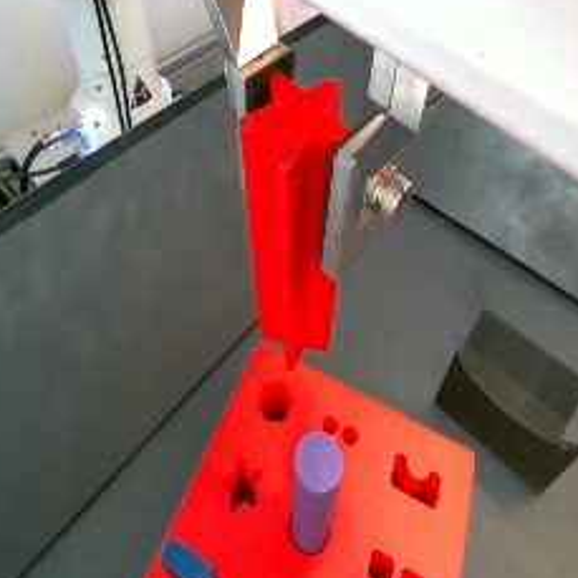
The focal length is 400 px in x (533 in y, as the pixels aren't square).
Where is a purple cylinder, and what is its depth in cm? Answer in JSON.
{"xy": [316, 460], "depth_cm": 26.4}
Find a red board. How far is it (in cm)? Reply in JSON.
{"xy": [397, 533], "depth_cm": 33.4}
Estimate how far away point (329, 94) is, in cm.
13.2
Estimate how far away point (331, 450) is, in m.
0.268
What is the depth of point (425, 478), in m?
0.358
